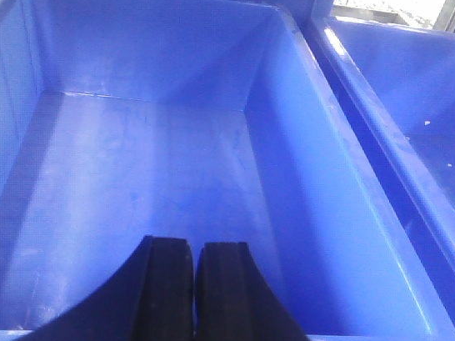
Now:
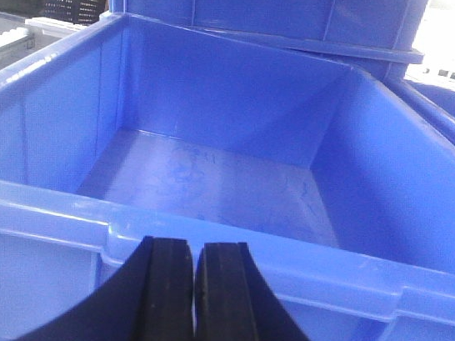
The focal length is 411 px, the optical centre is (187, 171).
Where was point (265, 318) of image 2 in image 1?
on the gripper
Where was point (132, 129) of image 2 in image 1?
[55, 92]
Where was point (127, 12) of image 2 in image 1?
out of view
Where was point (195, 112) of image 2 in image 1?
[120, 68]
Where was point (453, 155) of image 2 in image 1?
[351, 154]
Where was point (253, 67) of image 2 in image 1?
[174, 16]
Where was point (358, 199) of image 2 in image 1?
[280, 163]
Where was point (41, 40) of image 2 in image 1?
out of view
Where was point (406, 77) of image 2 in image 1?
[333, 10]
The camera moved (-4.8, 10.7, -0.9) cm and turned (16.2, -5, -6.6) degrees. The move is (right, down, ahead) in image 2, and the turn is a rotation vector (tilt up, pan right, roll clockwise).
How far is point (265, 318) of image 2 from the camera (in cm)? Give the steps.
Match in image 1: it moves with the camera, so can't triangulate
Depth by eye ≈ 8.3 cm
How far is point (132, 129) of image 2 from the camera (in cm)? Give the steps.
Match in image 1: (55, 92)
Lens distortion: small
Corrected for the turn = (55, 92) rotated by (-16.2, 5, 6.6) degrees = (99, 198)
Shift in y = 198 - 129 = 69 px
Pixels from centre = 198 - 171 = 27 px
Depth = (focal length × move down - pixels from centre × move ahead) / shift = (411 × 10.7 - 27 × (-0.9)) / 69 = (4397.7 - (-24.3)) / 69 = 4422 / 69 = 64.1 cm
